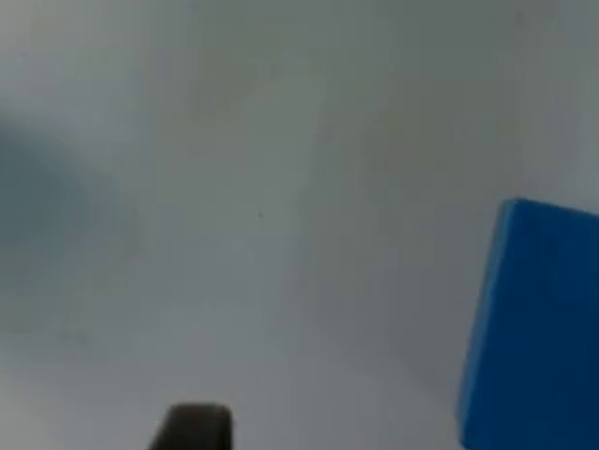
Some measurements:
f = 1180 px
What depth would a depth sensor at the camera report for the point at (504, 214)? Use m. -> Approximately 0.251m.
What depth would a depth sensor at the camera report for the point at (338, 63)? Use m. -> Approximately 0.287m.
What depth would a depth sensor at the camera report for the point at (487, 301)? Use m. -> Approximately 0.247m.
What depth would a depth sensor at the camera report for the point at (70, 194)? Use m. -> Approximately 0.294m.
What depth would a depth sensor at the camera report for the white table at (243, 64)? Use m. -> Approximately 0.290m.
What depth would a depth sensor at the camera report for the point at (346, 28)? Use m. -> Approximately 0.287m.
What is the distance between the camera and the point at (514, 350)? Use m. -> Approximately 0.231m.
